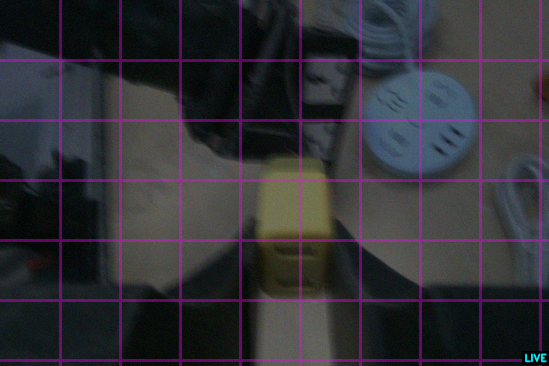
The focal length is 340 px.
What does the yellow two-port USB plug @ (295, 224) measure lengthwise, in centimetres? Somewhere around 5.5 cm.
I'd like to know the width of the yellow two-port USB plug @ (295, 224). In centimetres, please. Around 2.5 cm across.
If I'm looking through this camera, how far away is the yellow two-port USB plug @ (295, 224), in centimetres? 11.0 cm.
